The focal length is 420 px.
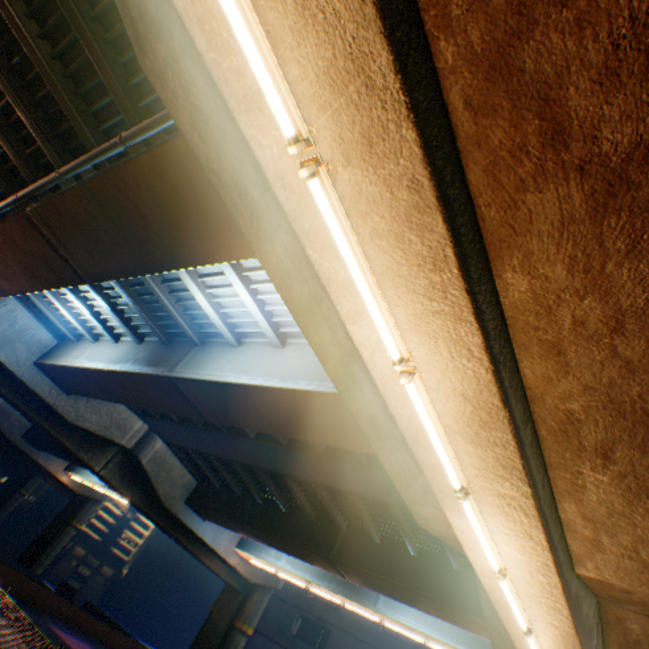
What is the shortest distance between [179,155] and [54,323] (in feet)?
55.2

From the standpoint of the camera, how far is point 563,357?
172 inches

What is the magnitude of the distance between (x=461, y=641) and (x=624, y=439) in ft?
61.4

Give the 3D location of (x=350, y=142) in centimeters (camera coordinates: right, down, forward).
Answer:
(21, -140, 319)

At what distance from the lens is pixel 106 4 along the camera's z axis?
279 inches

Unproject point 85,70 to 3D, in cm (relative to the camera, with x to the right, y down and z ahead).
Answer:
(-475, -507, 846)

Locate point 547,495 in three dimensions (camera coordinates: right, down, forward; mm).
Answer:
(3145, 2384, 5900)

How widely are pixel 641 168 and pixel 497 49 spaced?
1.34 metres

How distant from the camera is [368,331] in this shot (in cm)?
461

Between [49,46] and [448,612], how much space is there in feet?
66.1

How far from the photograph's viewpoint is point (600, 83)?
2705 mm

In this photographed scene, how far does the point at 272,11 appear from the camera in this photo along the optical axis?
2.81 m

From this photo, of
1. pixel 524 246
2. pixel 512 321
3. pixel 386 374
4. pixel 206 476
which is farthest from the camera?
pixel 206 476

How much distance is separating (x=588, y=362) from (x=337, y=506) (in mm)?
16275

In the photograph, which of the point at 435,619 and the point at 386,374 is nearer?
the point at 386,374

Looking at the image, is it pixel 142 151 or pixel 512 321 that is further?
pixel 142 151

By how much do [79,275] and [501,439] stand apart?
1045 centimetres

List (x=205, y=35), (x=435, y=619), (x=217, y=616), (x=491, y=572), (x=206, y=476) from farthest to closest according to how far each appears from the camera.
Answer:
(x=217, y=616) > (x=206, y=476) > (x=435, y=619) > (x=491, y=572) > (x=205, y=35)

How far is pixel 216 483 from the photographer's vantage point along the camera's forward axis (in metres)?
24.2

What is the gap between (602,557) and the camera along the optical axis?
21.7 feet

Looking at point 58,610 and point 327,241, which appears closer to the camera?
point 327,241

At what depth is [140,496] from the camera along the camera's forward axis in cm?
2431

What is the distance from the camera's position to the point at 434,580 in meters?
15.8
